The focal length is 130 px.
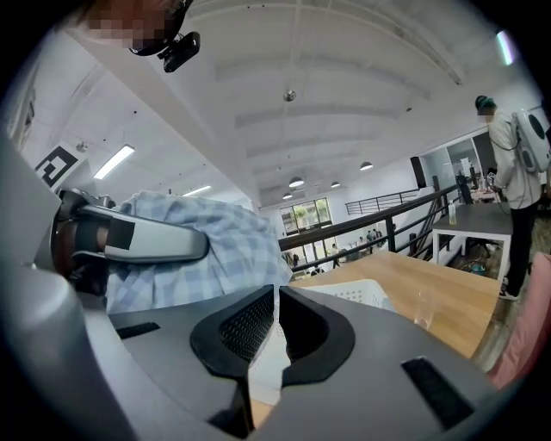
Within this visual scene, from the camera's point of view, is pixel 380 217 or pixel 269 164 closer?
pixel 380 217

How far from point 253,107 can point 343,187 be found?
6150 millimetres

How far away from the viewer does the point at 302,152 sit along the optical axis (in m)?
4.59

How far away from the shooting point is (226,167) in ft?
7.07

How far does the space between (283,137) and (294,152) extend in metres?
1.00

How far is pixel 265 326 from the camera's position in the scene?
91 mm

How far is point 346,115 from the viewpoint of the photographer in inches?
117.25

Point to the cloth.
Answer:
[216, 251]

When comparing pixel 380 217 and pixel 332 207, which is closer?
pixel 380 217

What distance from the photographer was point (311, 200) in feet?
22.64

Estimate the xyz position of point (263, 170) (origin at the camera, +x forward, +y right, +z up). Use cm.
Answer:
(516.4, -51.9, 212.3)

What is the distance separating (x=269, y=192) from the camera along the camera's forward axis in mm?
6855

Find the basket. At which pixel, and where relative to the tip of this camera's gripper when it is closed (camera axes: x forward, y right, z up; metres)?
(348, 292), offset (0.167, 0.184, -0.123)

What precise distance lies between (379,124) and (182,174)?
24.030 feet

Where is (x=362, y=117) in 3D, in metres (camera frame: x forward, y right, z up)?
(3.052, 2.780, 3.337)

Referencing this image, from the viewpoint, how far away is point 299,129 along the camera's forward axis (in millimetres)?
3367

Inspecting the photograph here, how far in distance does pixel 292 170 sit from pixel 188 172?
171.50 inches

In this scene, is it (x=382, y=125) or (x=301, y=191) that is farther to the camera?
(x=301, y=191)

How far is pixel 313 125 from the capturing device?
3.28m
